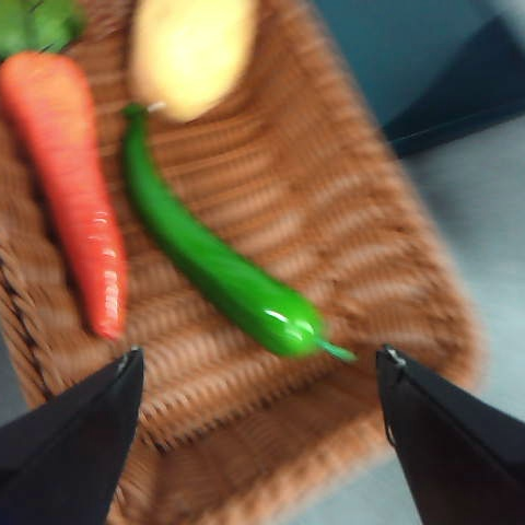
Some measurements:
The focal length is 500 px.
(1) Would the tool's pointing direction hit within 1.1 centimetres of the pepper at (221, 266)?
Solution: no
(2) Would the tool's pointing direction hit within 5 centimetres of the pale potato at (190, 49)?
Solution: no
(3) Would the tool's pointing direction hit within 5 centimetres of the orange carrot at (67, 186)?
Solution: no
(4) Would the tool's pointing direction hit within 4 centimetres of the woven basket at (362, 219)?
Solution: no
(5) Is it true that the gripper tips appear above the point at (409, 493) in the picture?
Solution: yes
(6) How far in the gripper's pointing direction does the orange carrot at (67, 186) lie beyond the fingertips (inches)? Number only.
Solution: 4.5
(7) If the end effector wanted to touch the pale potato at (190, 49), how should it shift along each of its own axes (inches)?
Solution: left 1.4, then up 3.3, then forward 5.9
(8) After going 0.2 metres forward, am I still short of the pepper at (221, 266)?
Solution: no
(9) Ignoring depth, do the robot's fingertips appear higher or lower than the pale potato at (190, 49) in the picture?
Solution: lower
